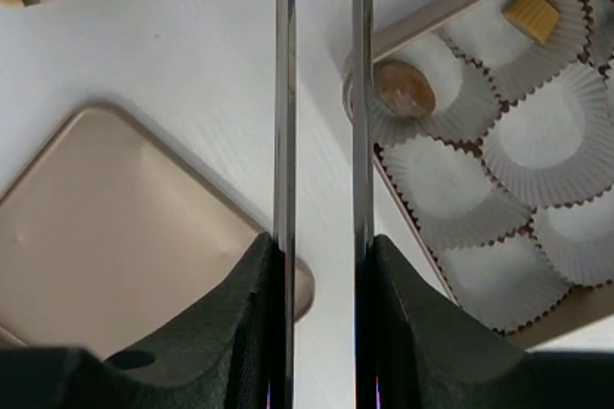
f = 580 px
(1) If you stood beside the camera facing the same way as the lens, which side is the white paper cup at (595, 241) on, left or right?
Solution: right
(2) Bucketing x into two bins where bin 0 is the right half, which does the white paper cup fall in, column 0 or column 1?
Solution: column 0
